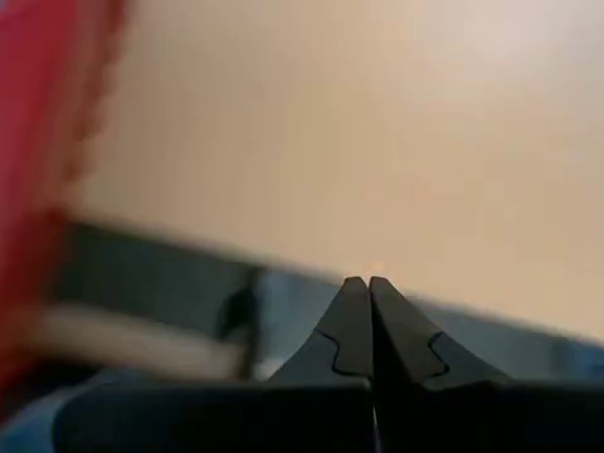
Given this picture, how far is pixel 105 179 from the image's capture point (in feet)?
0.986

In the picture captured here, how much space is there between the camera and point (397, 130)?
39.0 cm

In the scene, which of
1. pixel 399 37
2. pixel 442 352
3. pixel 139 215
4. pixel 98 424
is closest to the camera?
pixel 98 424

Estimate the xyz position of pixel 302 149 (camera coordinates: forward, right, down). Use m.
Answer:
(0.355, 0.001, -0.067)

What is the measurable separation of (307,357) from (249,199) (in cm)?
27.3

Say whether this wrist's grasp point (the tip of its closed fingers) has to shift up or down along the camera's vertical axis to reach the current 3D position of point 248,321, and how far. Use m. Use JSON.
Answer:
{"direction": "down", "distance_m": 0.056}

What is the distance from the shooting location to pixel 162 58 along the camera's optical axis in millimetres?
335

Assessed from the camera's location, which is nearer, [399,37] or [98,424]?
[98,424]

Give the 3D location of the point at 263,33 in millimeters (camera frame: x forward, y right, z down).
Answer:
(368, -34, -173)

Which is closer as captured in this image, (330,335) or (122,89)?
(330,335)

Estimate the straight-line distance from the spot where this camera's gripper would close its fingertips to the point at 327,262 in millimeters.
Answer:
234

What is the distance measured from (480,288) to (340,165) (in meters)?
0.176

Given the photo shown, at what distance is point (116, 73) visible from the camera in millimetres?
321

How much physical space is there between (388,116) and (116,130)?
0.778 ft

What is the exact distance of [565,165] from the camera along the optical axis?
1.461ft

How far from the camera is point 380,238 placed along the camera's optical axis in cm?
36.1

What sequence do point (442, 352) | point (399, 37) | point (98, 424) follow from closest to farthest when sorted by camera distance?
point (98, 424)
point (442, 352)
point (399, 37)

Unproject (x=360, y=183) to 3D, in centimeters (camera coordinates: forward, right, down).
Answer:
(36.6, 5.3, -3.9)

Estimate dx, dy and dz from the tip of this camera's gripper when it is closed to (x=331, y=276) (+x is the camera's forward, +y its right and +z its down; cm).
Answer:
(23.3, 0.8, 2.2)

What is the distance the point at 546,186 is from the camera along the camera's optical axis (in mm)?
428

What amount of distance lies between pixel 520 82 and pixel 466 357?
19.40 inches

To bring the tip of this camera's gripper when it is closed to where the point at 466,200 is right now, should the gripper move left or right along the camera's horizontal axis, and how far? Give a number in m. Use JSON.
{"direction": "right", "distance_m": 0.145}

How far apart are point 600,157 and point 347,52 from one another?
0.336m

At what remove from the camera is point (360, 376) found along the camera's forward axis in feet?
0.193

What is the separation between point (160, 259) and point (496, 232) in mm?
310

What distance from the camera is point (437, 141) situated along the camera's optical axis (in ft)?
1.317
